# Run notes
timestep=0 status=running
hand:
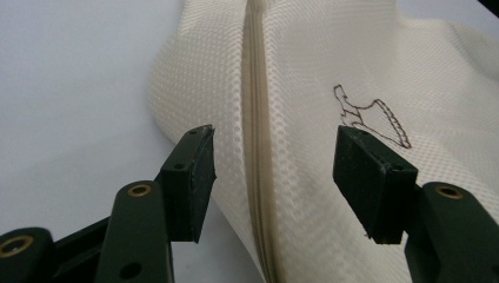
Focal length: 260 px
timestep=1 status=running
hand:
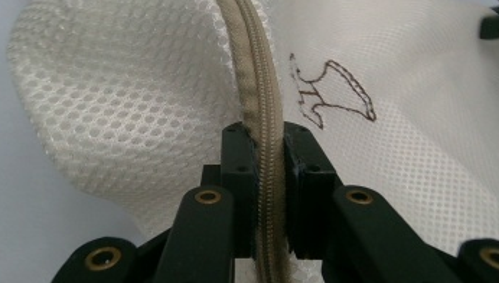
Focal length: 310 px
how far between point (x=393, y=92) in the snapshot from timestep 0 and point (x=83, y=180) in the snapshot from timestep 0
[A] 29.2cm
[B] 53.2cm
A
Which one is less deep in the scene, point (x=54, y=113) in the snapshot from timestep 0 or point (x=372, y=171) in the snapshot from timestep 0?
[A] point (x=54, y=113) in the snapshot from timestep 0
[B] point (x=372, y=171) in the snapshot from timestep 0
B
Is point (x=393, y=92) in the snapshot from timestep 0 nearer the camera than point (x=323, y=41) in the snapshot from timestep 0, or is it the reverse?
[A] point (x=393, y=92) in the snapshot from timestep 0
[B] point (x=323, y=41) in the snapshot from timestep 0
B
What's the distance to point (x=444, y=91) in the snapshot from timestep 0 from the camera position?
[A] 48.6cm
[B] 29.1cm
B
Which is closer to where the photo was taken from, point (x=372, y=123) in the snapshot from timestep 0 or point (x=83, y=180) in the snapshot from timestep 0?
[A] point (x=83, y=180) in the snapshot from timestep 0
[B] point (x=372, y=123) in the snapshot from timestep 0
A
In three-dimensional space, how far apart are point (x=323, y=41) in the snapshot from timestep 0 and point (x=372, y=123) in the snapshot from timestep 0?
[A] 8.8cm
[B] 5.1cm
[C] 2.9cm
A
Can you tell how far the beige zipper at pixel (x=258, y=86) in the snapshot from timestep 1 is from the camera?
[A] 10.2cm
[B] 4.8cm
A
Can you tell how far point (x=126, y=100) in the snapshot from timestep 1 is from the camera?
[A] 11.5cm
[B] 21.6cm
A
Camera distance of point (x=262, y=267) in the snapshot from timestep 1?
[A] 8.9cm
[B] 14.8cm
A
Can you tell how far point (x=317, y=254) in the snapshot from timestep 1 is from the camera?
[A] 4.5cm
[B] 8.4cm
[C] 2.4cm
B
